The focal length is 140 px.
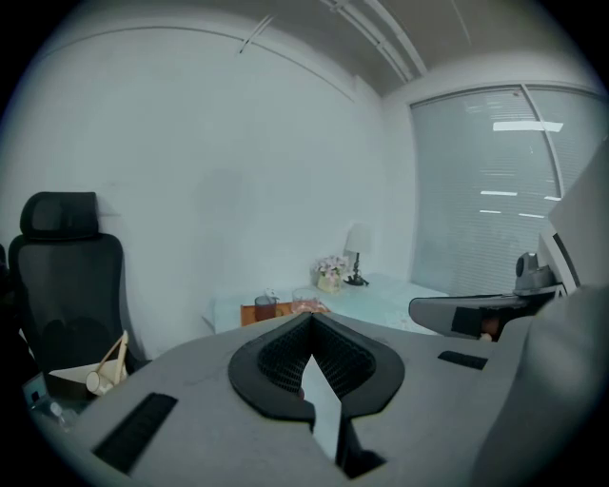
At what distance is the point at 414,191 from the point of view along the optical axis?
0.94m

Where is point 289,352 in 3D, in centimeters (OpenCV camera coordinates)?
(-1.1, 6.7, 7.5)

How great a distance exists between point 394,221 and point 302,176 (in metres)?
0.85

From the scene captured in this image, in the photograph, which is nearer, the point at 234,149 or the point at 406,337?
the point at 406,337

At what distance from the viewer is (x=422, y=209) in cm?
89.7

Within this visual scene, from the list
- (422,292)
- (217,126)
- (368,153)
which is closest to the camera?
(217,126)

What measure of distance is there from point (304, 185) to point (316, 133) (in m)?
0.32

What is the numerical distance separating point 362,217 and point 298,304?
2.585 ft

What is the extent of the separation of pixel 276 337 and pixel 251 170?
0.62 metres

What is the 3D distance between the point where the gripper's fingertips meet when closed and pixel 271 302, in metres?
0.27

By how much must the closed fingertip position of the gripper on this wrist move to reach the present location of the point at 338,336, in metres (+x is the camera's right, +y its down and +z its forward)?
(0.009, 0.000, -0.036)

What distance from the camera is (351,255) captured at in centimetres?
93.0

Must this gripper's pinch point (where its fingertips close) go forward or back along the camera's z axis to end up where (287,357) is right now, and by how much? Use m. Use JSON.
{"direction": "back", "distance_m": 0.037}

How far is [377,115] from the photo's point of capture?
100.7 centimetres

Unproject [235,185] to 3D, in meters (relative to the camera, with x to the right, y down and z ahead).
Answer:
(-0.286, -0.230, 0.511)

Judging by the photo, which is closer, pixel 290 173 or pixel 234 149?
pixel 234 149

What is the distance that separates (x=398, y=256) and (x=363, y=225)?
476 millimetres

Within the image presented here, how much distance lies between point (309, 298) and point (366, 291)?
0.48 m

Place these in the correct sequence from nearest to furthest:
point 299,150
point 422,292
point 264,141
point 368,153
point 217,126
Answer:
point 217,126 < point 264,141 < point 299,150 < point 422,292 < point 368,153

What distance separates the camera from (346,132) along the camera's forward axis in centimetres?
81.0

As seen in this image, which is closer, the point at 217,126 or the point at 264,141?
the point at 217,126

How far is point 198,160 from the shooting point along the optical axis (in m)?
0.42

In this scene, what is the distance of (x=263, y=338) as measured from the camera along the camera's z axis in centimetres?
6.8

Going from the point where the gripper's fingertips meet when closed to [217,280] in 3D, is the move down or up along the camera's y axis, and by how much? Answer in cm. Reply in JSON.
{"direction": "down", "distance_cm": 9.5}

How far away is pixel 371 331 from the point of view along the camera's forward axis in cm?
7.2

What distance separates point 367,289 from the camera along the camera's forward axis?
78.1 cm

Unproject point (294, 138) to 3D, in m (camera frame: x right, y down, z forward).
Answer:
(-0.067, -0.519, 0.620)
